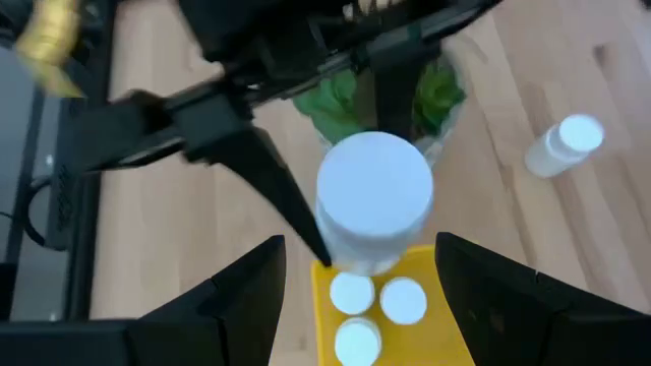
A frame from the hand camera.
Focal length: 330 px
### If arms enter from the left and right edges of the photo and the nearer arm always does the grasp, should the left arm take the bottle at (573, 138)? Answer in JSON.
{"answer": "no"}

### For 'the gripper does not have the bottle at (573, 138) on its ___ side' to be accurate in the camera view, which word goes in the blank, right or left? Answer in JSON.
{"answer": "left"}

